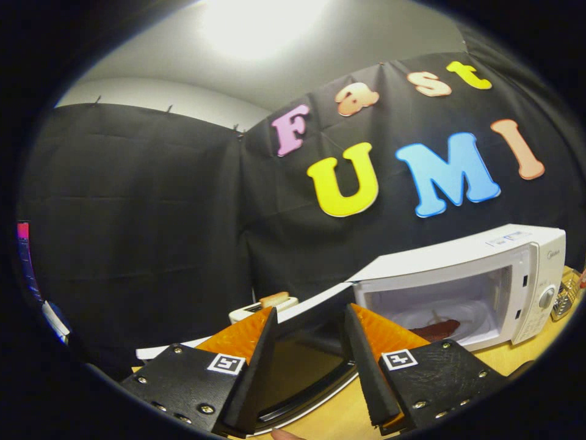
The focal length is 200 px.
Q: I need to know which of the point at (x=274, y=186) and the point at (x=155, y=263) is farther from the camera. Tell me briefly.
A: Farther: the point at (x=274, y=186)
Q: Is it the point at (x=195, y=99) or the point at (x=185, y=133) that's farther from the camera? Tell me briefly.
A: The point at (x=195, y=99) is more distant.
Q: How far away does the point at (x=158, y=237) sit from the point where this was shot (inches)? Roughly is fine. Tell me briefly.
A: It's about 31 inches away.
